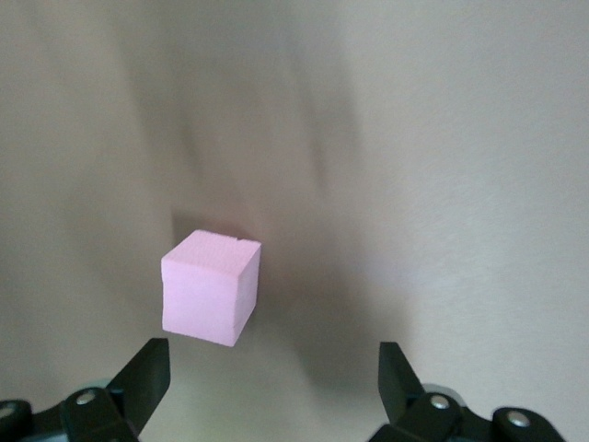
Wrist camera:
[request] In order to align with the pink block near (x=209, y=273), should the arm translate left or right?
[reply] Left
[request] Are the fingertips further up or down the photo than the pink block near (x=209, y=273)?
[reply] Down
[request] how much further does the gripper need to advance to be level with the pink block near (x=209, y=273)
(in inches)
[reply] 3.2 inches
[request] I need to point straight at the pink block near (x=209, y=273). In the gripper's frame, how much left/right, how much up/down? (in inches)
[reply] Left by 2.0 inches, up by 0.9 inches
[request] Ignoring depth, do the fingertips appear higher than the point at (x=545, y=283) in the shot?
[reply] No
